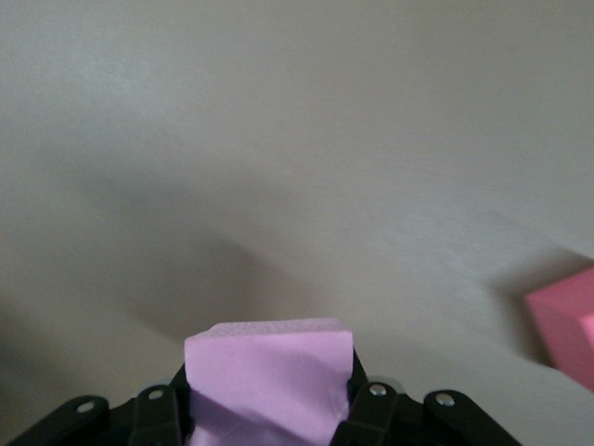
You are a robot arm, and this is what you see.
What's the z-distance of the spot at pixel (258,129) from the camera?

~26.7 cm

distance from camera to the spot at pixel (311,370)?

~12.0 cm

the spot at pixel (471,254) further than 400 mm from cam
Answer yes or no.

no

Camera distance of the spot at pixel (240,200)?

~26.9 cm

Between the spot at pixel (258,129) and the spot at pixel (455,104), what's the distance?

~14.5 cm

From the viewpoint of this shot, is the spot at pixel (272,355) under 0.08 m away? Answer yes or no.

no

